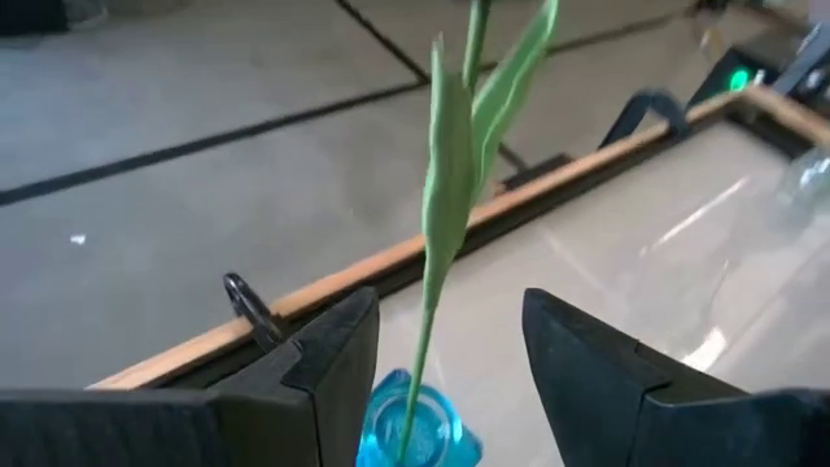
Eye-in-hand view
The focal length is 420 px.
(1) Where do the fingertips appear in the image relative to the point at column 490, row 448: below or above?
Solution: above
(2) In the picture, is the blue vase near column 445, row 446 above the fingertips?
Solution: no
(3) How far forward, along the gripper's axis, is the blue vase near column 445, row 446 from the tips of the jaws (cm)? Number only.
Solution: 5.3
